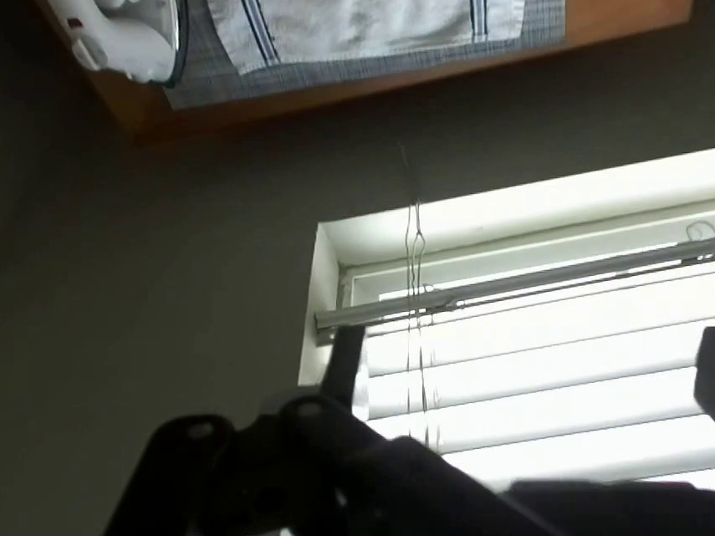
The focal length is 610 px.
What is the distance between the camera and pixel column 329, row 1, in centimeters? 61.7 cm from the camera.
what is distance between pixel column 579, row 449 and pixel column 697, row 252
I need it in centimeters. 22.5 cm or so.
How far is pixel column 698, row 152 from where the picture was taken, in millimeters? It's about 600 mm away.
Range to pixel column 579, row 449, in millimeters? Estimated at 468 mm.
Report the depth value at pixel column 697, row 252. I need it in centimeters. 54.4 cm, roughly.
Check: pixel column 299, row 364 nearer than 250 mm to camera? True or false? false
